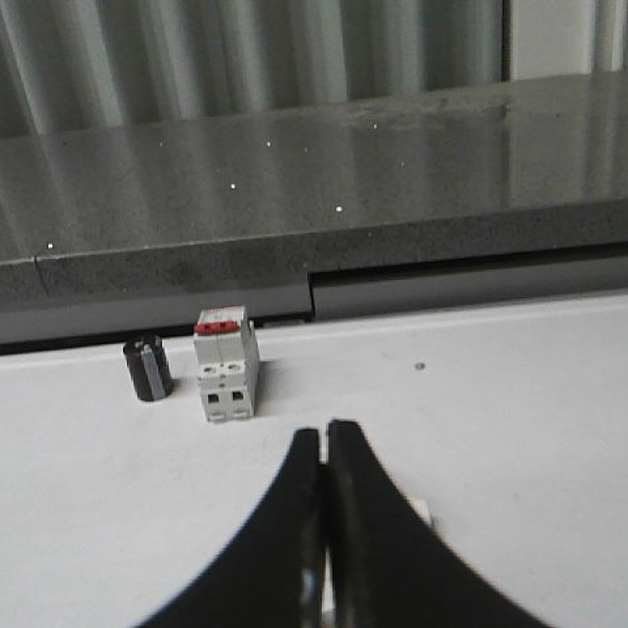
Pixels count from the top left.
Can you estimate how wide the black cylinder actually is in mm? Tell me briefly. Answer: Best guess: 27 millimeters.
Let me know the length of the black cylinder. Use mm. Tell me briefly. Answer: Best guess, 50 millimeters.
